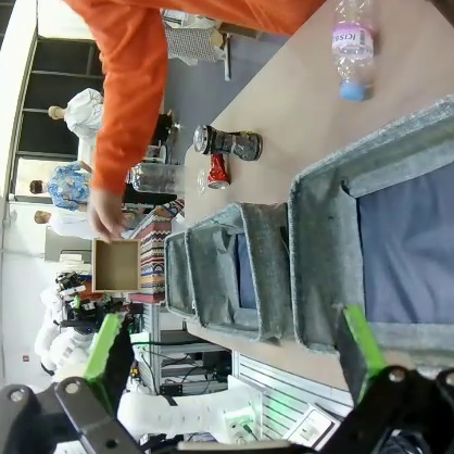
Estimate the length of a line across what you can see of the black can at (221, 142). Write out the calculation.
Real span ≈ 13.7 cm
Edge pixels: (193, 138), (261, 148)
Span in the image = √((261 − 193)² + (148 − 138)²) = 69 px
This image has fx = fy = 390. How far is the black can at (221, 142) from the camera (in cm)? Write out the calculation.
Distance from the camera = focal length × real span ÷ span in the image = 390 × 13.7 ÷ 69 = 77.4 cm
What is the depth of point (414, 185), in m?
0.395
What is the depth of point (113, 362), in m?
0.134
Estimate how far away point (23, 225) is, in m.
5.786
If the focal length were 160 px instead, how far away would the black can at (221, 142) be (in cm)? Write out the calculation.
Distance from the camera = focal length × real span ÷ span in the image = 160 × 13.7 ÷ 69 = 31.8 cm
